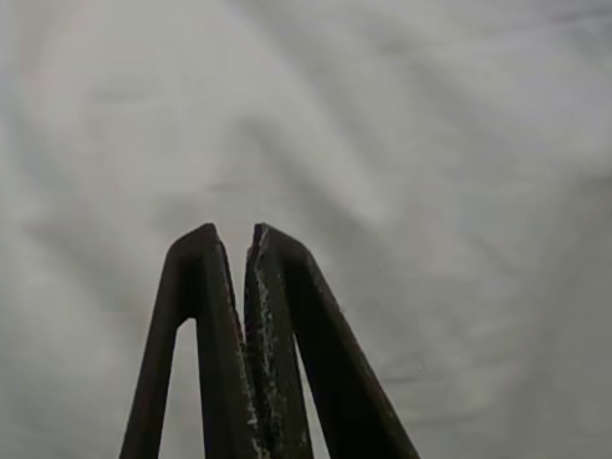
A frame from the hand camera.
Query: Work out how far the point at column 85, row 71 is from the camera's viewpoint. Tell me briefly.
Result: Along the camera's viewing axis, the point at column 85, row 71 is 221 mm out.
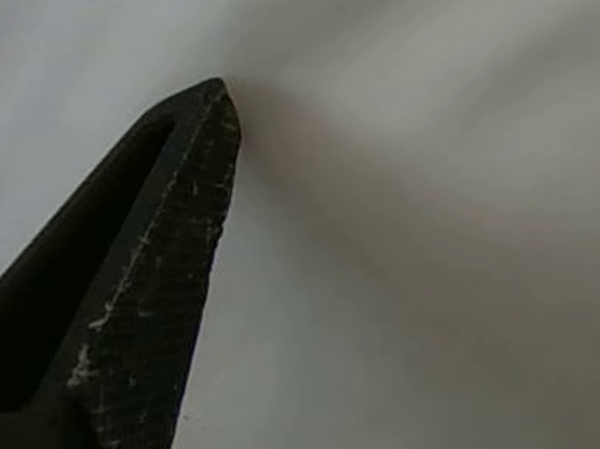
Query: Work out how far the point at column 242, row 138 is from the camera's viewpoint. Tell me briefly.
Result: Along the camera's viewing axis, the point at column 242, row 138 is 140 mm out.
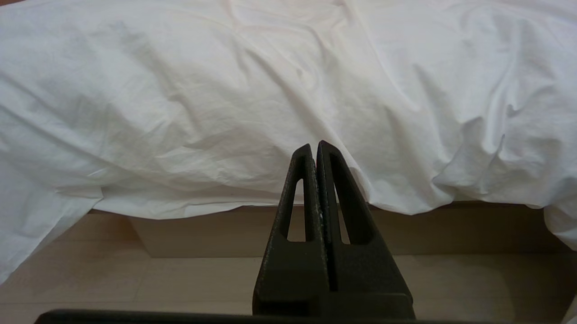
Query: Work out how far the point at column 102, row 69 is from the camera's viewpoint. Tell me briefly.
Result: Along the camera's viewing axis, the point at column 102, row 69 is 425 mm out.
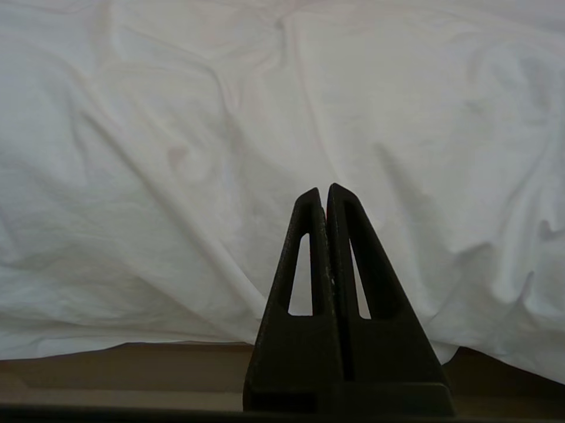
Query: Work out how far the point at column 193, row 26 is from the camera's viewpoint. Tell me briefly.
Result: Along the camera's viewing axis, the point at column 193, row 26 is 467 mm out.
